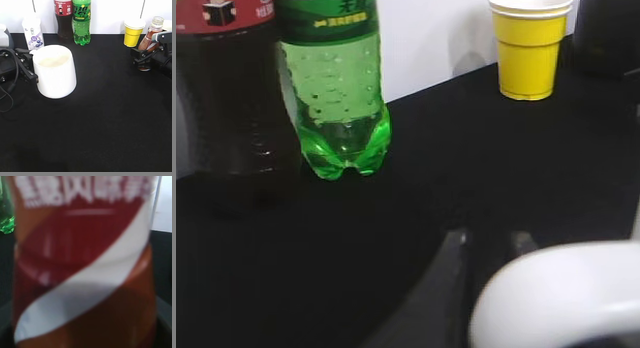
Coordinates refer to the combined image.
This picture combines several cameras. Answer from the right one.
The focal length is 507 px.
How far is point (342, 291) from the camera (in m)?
0.24
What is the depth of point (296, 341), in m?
0.22
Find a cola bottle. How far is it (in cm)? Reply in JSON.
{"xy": [210, 45], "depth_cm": 25.3}
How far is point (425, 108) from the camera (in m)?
0.42
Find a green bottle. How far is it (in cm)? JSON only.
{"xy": [323, 36], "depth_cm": 28.7}
